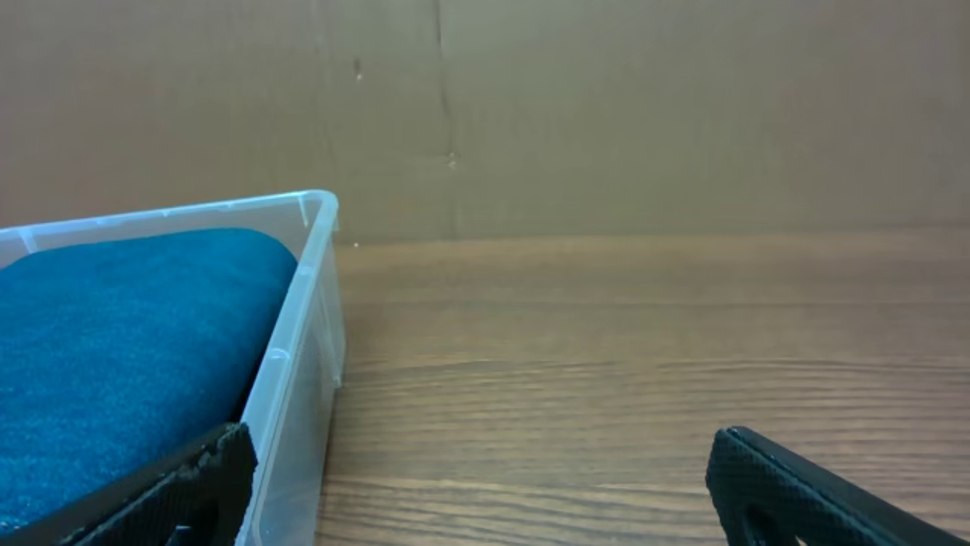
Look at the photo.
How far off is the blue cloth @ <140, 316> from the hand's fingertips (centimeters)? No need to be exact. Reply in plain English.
My estimate: 22 cm.
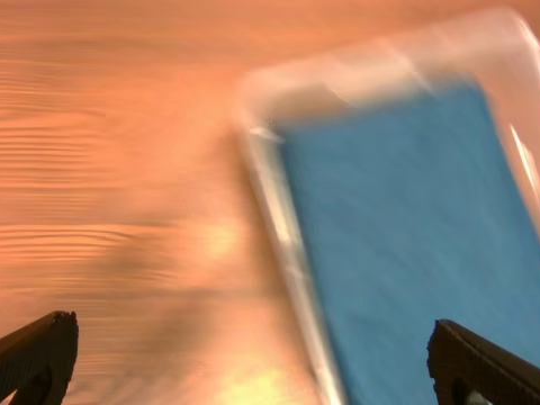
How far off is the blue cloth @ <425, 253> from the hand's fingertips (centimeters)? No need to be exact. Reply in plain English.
My estimate: 28 cm.
